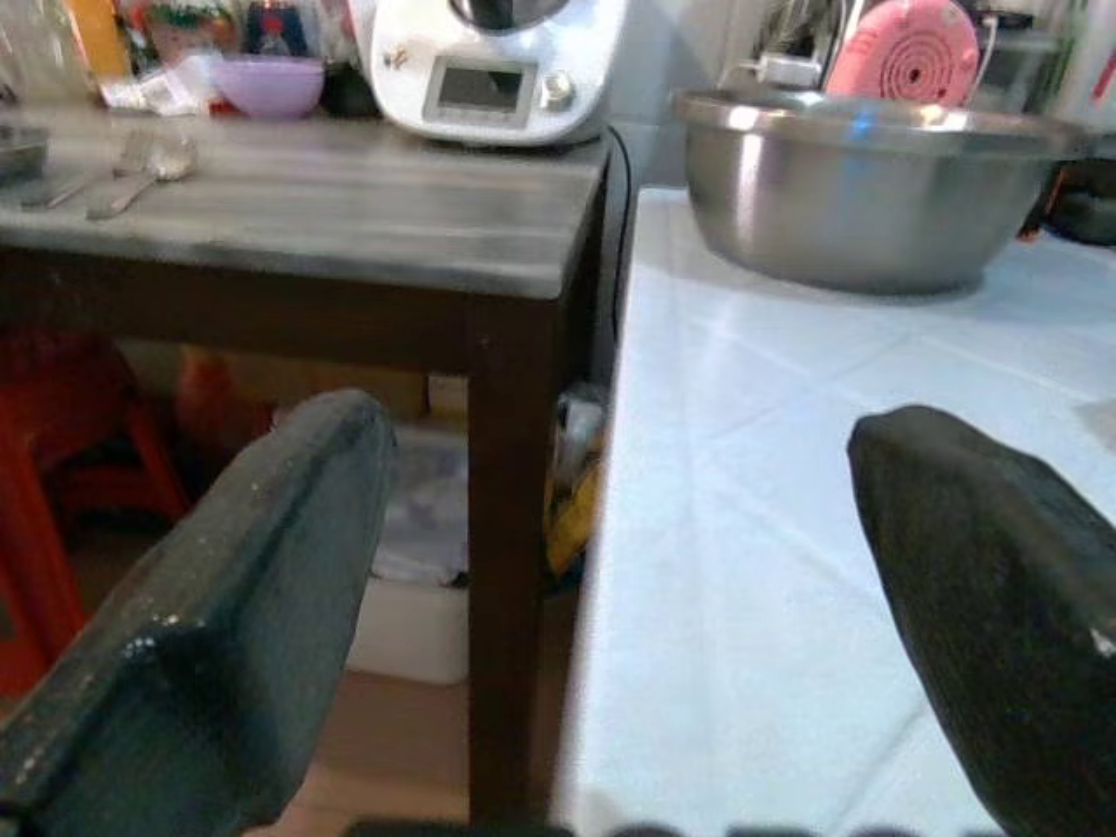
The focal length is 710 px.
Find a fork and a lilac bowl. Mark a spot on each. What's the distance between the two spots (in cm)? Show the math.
Fork: pixel (79, 182), depth ≈ 57.5 cm
Lilac bowl: pixel (265, 86), depth ≈ 89.3 cm
Offset in the image plane ≈ 22.4 cm
Depth offset = 89.3 - 57.5 = 31.8 cm
Distance = √(offset in the image plane² + depth offset²) = √(22.4² + 31.8²) = 38.9 cm
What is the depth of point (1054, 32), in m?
0.663
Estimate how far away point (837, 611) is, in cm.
20.6
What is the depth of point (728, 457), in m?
0.276
